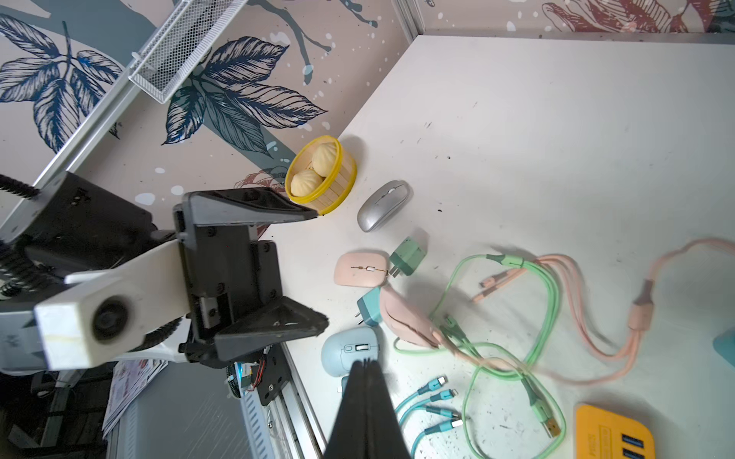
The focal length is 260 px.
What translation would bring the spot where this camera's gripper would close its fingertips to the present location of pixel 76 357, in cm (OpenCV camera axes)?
(-12.7, 0.3, 1.8)

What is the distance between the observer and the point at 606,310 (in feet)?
0.899

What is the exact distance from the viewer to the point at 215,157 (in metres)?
0.607

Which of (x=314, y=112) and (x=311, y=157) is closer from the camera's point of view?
(x=311, y=157)

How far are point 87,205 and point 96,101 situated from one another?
0.445m

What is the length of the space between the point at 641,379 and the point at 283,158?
0.728 meters

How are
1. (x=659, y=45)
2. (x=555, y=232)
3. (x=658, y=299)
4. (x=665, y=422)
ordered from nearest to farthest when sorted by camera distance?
(x=665, y=422) < (x=658, y=299) < (x=555, y=232) < (x=659, y=45)

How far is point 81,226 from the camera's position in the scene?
17.9 centimetres

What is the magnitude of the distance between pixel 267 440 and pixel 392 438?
49.3 cm

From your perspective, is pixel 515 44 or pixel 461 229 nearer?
pixel 461 229

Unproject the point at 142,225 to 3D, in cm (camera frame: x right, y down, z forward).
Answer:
(-18.3, -0.1, 21.2)

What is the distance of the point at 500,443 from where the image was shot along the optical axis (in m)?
0.276

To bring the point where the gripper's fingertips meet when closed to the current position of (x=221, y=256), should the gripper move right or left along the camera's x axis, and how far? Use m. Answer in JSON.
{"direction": "left", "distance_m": 0.107}

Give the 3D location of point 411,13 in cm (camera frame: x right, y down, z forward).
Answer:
(12.1, -52.1, 67.7)

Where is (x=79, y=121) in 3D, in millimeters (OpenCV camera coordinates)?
(-513, -177, 462)

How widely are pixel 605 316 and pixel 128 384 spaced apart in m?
1.072

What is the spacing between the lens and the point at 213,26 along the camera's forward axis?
44.2 cm

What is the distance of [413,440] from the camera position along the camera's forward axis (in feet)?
1.051

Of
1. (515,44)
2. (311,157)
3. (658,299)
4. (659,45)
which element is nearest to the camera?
(658,299)

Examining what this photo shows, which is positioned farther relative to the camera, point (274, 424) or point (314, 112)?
point (314, 112)

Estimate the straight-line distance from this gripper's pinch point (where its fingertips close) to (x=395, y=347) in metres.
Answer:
0.309

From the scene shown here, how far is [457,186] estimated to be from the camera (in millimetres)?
431

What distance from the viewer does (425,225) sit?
0.433 m

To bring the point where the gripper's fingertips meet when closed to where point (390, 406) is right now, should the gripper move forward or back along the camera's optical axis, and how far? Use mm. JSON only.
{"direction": "back", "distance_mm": 23}

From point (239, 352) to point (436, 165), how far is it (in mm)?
407

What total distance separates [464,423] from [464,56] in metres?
0.612

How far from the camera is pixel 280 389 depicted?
450 mm
